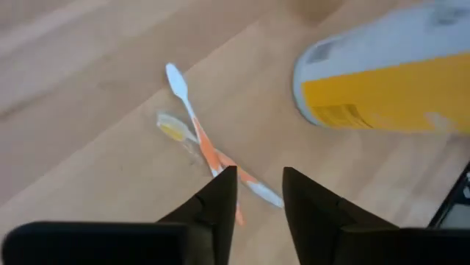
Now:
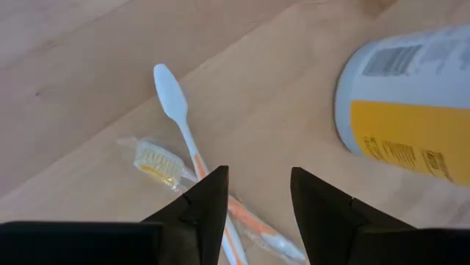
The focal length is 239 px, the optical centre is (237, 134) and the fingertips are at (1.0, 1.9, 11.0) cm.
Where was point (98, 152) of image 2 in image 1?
[135, 120]
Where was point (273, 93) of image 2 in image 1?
[245, 82]
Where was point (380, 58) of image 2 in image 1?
[318, 50]
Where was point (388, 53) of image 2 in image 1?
[323, 46]
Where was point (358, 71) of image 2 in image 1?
[303, 62]
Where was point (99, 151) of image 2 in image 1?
[136, 119]
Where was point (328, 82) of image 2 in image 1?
[284, 73]
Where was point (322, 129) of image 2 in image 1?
[284, 106]
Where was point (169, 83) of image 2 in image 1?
[176, 74]
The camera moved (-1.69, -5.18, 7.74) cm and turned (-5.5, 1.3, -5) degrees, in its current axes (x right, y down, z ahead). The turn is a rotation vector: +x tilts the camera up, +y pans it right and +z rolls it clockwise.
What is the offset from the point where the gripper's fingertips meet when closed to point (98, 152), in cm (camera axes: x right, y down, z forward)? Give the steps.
Match in image 1: (135, 120)
Lens distortion: small
With the camera's turn undone = (135, 120) rotated by (5.5, -1.3, 5) degrees = (130, 87)
Parallax in y = 87 - 152 = -65 px
Pixels from centre = 87 - 134 = -47 px
Depth = (focal length · move down - pixels from centre · move ahead) / parallax = (239 · (-5.18) - (-47) · 7.74) / (-65) = (-1238.02 - (-363.78)) / (-65) = -874.24 / (-65) = 13.4 cm
Right of the camera = (x - centre x) · depth / focal length = (98 - 237) · 13.4 / 239 = -7.8 cm
Down from the camera = (y - centre y) · depth / focal length = (152 - 134) · 13.4 / 239 = 1.0 cm
From the fingertips = (right, down, depth) - fingertips = (-7.8, 1.0, 13.4) - (1.0, 1.9, 11.0) = (-8.8, -0.9, 2.4) cm
Between the fingers? no
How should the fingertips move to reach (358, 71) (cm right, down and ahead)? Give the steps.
Match in image 1: (303, 62)
Lens distortion: small
With the camera's turn undone = (303, 62) rotated by (5.5, -1.3, 5) degrees = (306, 43)
Parallax in x = 306 - 358 = -52 px
Pixels from centre = 306 - 237 = 69 px
Depth = (focal length · move right - pixels from centre · move ahead) / parallax = (239 · (-1.69) - 69 · 7.74) / (-52) = (-403.91 - 534.06) / (-52) = -937.97 / (-52) = 18.0 cm
Right of the camera ≈ 9.3 cm
Down from the camera ≈ -4.8 cm
From the fingertips = (right, down, depth) - fingertips = (9.3, -4.8, 18.0) - (1.0, 1.9, 11.0) = (8.3, -6.7, 7.0) cm
Between the fingers? no
